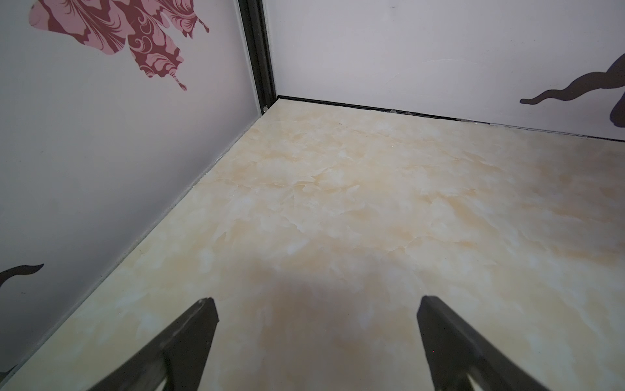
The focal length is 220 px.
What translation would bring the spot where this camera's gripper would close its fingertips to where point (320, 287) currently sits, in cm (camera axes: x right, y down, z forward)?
(0.4, 3.0, 9.2)

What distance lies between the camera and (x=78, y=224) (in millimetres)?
226

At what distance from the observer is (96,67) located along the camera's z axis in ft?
0.703

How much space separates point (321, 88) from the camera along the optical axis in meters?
0.442

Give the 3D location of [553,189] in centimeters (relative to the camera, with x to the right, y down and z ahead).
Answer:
(28.0, 0.3, 25.6)

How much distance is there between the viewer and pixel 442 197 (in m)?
0.253

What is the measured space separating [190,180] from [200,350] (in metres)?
0.308

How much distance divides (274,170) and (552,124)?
1.493ft

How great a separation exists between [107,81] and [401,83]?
413mm

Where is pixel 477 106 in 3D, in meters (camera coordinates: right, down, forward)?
(0.282, -0.131, 0.379)

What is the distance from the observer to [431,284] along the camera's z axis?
18.6 cm

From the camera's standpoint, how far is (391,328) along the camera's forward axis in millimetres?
165

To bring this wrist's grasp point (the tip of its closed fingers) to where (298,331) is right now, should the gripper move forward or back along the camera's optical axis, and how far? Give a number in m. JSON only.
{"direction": "forward", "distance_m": 0.070}

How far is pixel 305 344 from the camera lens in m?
0.159

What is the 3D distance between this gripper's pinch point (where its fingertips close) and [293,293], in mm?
96

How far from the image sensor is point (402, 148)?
318 millimetres

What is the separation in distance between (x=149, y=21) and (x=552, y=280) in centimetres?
47.1

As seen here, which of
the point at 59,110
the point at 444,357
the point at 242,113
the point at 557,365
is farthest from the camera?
the point at 242,113

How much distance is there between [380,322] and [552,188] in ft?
0.873

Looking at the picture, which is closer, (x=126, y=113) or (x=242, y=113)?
(x=126, y=113)

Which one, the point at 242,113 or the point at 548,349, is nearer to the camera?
the point at 548,349

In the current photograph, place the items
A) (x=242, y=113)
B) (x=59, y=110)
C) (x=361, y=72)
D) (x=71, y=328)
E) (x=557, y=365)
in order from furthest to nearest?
1. (x=242, y=113)
2. (x=361, y=72)
3. (x=59, y=110)
4. (x=71, y=328)
5. (x=557, y=365)

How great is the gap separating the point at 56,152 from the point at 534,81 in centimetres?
60.4

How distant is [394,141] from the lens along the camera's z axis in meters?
0.330

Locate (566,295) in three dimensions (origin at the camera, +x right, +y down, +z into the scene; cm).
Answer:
(20.5, 8.2, 17.8)

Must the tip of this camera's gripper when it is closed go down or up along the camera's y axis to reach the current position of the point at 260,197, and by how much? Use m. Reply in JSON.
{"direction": "up", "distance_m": 0.040}

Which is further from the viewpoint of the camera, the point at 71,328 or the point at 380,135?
the point at 380,135
